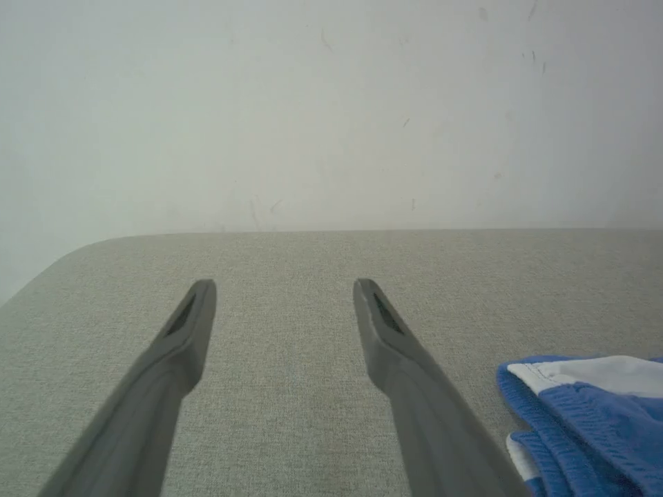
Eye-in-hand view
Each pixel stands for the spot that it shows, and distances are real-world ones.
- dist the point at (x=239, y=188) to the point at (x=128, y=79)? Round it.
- 22 cm
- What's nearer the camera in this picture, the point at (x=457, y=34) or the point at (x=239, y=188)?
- the point at (x=457, y=34)
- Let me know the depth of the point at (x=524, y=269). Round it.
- 37 cm
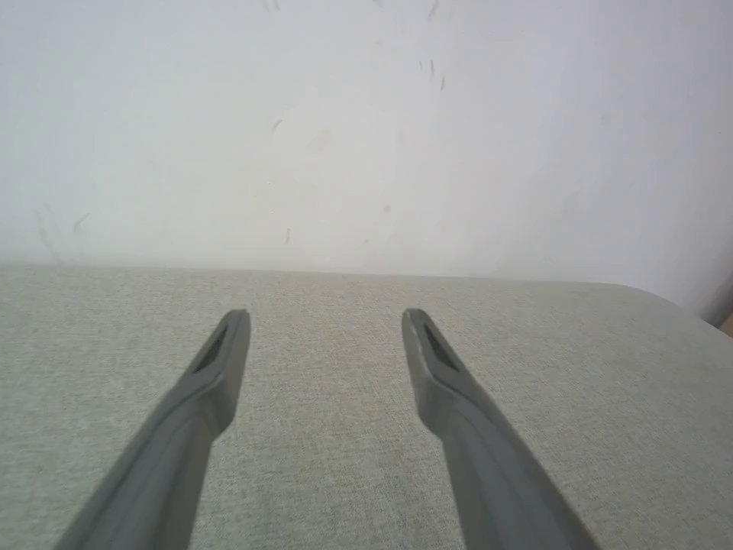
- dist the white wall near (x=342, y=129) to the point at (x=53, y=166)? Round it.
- 30 cm
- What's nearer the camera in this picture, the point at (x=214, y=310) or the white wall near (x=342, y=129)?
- the point at (x=214, y=310)
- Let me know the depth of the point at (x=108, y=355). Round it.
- 21 cm
